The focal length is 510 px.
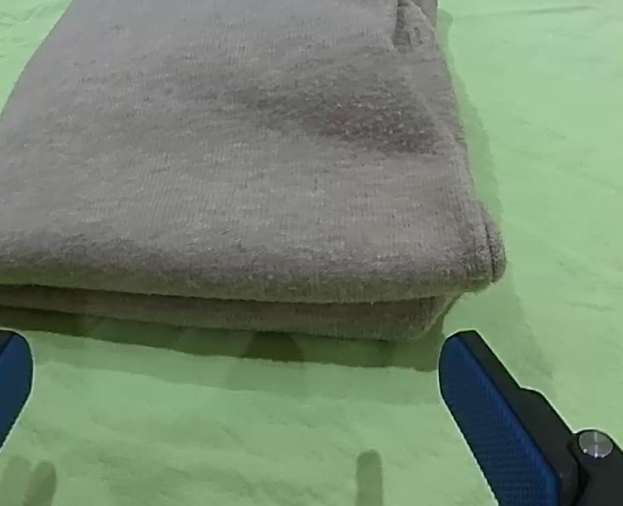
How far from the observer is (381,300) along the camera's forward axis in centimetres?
15.9

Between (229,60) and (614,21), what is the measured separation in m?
0.281

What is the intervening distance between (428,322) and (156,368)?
0.327 feet

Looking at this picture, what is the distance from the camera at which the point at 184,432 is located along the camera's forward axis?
0.552ft

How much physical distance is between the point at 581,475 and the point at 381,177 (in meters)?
0.123

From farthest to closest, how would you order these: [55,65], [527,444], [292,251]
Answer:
[55,65]
[292,251]
[527,444]

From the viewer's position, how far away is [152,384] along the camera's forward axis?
179 millimetres

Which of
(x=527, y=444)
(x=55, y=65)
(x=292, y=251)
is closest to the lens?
(x=527, y=444)

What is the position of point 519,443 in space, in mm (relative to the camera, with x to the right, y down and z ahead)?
(39, 35, 84)

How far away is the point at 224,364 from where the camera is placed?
0.183 m

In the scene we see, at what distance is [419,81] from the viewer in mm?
205

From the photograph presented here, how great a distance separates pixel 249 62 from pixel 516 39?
0.634 ft

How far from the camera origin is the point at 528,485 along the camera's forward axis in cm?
7.9

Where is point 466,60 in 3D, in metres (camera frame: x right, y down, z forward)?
(0.096, -0.112, 0.281)

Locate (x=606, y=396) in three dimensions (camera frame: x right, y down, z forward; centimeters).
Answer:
(11.1, 5.5, 16.2)

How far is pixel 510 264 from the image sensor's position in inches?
7.96

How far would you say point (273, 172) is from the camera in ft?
0.579

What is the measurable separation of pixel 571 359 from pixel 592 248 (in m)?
0.058

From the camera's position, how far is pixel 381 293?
156mm

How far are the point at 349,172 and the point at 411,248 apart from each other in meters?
0.039

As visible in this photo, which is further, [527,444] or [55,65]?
[55,65]

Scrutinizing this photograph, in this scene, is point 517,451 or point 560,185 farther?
point 560,185
